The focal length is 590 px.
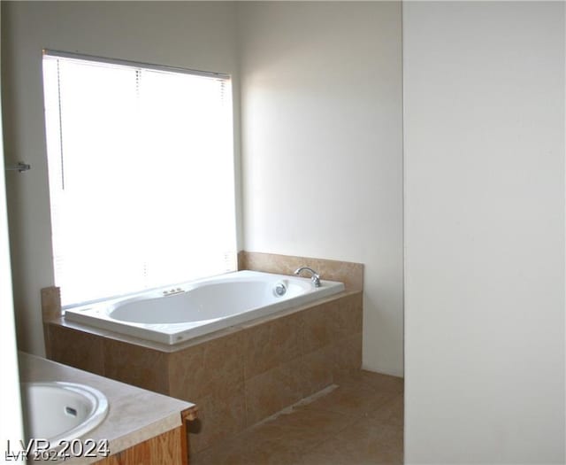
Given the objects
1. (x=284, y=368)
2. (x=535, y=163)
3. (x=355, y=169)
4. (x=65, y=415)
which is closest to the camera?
(x=535, y=163)

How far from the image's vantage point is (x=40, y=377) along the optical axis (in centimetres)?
184

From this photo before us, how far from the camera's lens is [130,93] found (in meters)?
3.75

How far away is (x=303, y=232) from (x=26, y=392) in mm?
2833

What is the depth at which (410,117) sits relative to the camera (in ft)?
5.31

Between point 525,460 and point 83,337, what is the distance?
7.32ft

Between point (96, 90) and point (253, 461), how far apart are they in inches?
90.6

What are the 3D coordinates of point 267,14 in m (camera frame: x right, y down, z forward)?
(-0.11, -1.55, 4.19)

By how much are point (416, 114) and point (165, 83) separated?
8.91 feet

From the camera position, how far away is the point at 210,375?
2.84m

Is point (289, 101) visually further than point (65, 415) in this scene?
Yes

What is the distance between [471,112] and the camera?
152 cm

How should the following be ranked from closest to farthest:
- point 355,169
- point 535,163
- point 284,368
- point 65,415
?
1. point 535,163
2. point 65,415
3. point 284,368
4. point 355,169

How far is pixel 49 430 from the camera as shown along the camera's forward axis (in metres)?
1.73

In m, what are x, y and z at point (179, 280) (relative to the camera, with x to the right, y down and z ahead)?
(-0.72, 0.33, 4.09)

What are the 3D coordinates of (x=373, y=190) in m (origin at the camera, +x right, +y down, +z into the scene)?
(0.58, -0.27, 3.80)

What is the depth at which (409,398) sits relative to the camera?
5.51 feet

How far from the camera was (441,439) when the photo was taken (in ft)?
5.39

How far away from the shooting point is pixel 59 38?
10.8 feet

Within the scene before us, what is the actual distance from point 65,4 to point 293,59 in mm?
1523

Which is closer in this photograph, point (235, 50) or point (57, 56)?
point (57, 56)

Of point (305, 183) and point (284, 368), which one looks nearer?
point (284, 368)

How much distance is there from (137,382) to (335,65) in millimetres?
2366
